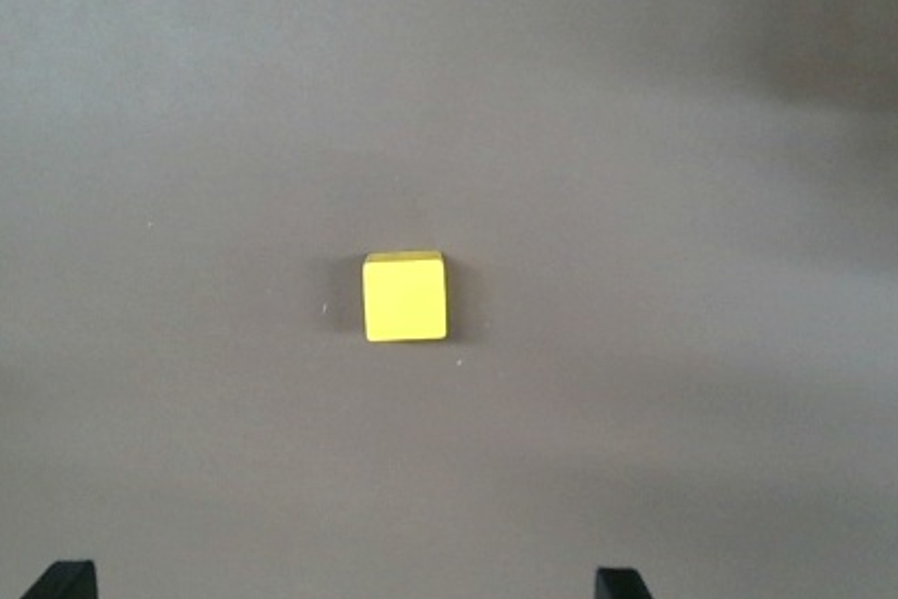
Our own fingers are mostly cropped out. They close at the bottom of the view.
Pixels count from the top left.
Question: Is the block seen at 405,298 less than 30 centimeters from where the fingers end? Write 1 for yes and 0 for no.
Answer: 0

